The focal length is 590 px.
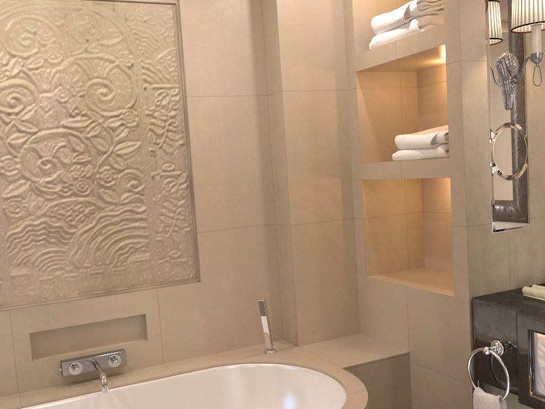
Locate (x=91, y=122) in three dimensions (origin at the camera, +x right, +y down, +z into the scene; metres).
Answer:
(-0.80, -0.36, 2.59)

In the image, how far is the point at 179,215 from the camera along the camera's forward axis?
9.14 feet

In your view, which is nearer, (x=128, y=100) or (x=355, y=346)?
(x=128, y=100)

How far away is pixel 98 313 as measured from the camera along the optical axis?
259cm

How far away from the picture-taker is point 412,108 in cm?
307

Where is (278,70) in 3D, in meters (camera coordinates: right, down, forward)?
(0.03, -0.63, 2.83)

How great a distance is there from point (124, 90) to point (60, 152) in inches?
15.8

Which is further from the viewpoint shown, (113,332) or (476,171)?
(113,332)

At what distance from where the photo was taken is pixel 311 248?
2910 mm

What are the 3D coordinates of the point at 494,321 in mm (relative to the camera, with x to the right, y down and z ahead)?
(840, 442, 2255)

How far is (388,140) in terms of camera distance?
3.01 meters

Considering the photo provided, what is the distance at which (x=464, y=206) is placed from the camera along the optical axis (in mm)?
2348

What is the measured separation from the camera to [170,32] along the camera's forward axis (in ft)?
9.00

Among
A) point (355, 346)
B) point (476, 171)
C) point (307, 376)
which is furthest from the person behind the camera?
point (355, 346)

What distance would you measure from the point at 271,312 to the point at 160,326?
0.58 metres

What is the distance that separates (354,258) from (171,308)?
96 cm

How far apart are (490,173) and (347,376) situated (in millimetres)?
1005

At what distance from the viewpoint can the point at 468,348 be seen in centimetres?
239

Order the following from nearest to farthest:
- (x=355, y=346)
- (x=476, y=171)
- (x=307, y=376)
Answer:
(x=476, y=171) < (x=307, y=376) < (x=355, y=346)

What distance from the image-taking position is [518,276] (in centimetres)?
248

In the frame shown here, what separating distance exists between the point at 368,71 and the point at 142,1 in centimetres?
112

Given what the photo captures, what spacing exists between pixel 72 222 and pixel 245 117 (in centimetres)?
96

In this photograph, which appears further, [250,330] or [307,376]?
[250,330]
